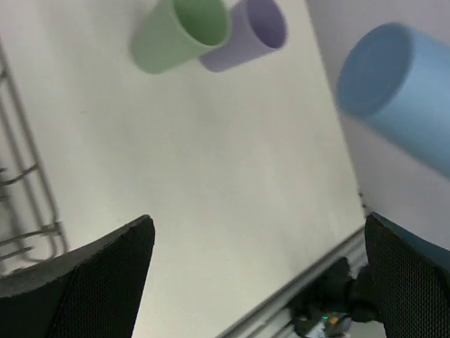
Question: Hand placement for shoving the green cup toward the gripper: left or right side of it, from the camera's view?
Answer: Left.

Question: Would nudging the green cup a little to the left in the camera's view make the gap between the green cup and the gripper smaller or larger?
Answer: Larger.

